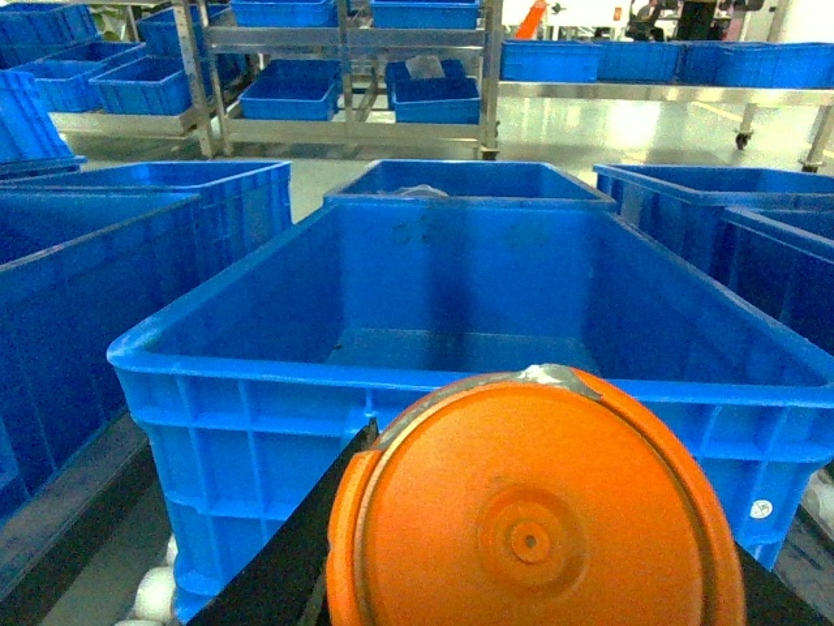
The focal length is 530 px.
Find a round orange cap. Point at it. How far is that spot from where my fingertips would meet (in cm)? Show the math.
Where the fingertips would meet: at (473, 442), depth ~ 10.1 cm
Round orange cap: at (534, 523), depth ~ 6.1 cm
Forward = object depth - fingertip depth = 6.1 - 10.1 = -4.0 cm
Right of the fingertips ~ 0.4 cm
Down from the fingertips ~ 0.0 cm
Straight-line distance = sqrt(forward**2 + right**2 + down**2) = sqrt((-4.0)**2 + 0.4**2 + 0.0**2) = 4.0 cm
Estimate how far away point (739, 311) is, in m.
0.295
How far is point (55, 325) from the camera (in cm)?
38.8
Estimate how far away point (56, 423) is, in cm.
39.0
